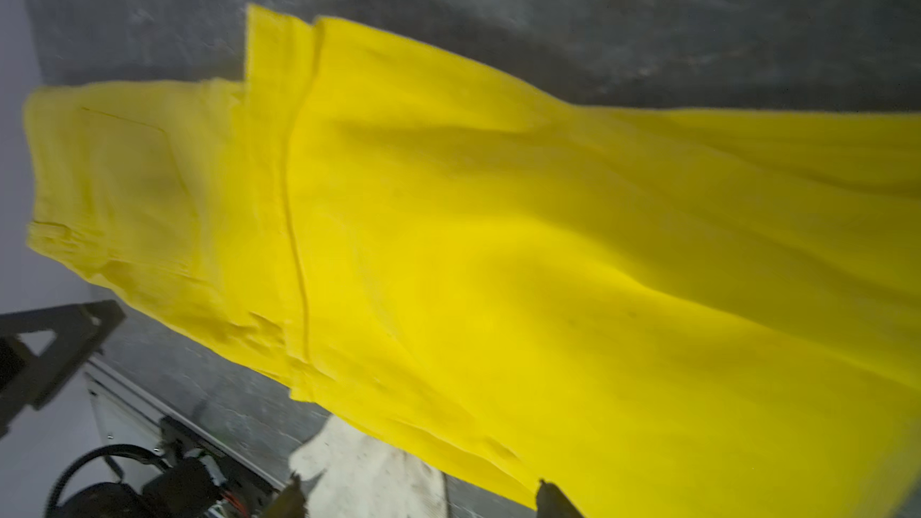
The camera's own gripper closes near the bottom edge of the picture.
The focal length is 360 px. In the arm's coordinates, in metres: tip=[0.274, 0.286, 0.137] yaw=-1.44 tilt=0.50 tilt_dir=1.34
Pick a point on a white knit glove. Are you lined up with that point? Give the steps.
White knit glove: pixel (377, 488)
Where the gripper would land: (501, 369)
Offset right in the picture ≈ -0.094 m
Offset up in the picture ≈ -0.129 m
Picture right, in the arm's axes = (cos(yaw), sin(yaw)) = (cos(-1.44), sin(-1.44)) = (0.130, -0.991)
Picture up, in the arm's axes = (-sin(yaw), cos(yaw)) = (0.991, 0.130)
Move = offset right × picture right + offset up × picture up = -0.094 × (0.130, -0.991) + (-0.129) × (0.991, 0.130) = (-0.140, 0.076) m
New position = tip + move = (0.274, 0.286) + (-0.140, 0.076) = (0.134, 0.362) m
Length of the move = √((-0.140)² + 0.076²) = 0.159 m
Lined up (within 0.02 m)? 0.159 ≥ 0.02, so no
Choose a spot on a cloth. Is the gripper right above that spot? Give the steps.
Cloth: pixel (615, 303)
Where the gripper would land: (501, 369)
Offset right in the picture ≈ 0.043 m
Offset up in the picture ≈ 0.036 m
Picture right, in the arm's axes = (cos(yaw), sin(yaw)) = (cos(-1.44), sin(-1.44)) = (0.130, -0.991)
Picture up, in the arm's axes = (-sin(yaw), cos(yaw)) = (0.991, 0.130)
Move = offset right × picture right + offset up × picture up = 0.043 × (0.130, -0.991) + 0.036 × (0.991, 0.130) = (0.041, -0.038) m
New position = tip + move = (0.274, 0.286) + (0.041, -0.038) = (0.315, 0.248) m
Length of the move = √(0.041² + (-0.038)²) = 0.056 m
Lined up (within 0.02 m)? 0.056 ≥ 0.02, so no
